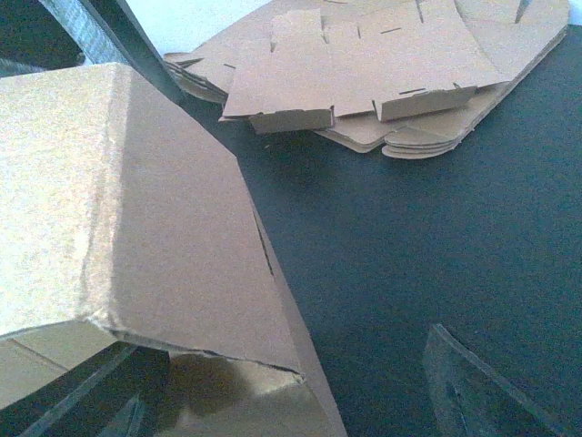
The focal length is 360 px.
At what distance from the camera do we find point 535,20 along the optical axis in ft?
1.503

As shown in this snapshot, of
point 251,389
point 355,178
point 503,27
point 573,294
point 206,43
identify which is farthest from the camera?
point 206,43

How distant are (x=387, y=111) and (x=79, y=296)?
0.358m

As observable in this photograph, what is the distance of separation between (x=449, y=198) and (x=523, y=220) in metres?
0.062

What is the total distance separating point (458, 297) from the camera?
26.9 cm

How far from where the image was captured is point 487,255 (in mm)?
285

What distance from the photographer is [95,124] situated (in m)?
0.085

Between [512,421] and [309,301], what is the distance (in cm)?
23.2

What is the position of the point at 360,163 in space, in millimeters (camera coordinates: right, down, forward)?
(79, -61, 386)

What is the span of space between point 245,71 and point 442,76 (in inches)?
10.83

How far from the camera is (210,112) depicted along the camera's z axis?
0.531 meters

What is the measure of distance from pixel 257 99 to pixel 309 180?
155 mm

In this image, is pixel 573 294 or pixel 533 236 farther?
pixel 533 236

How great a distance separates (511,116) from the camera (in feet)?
1.241

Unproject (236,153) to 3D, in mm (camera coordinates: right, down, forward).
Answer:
(-64, -84, 451)

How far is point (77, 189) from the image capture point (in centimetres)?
7.1

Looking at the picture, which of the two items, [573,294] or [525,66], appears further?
[525,66]

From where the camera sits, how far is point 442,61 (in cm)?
44.1

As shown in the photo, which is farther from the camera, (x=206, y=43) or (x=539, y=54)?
(x=206, y=43)

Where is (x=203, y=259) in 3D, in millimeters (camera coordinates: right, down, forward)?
(-19, 9, 82)

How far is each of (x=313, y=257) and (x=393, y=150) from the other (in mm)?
143

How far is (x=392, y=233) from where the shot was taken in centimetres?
31.9

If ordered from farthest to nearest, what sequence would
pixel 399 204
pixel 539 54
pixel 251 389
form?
pixel 539 54, pixel 399 204, pixel 251 389
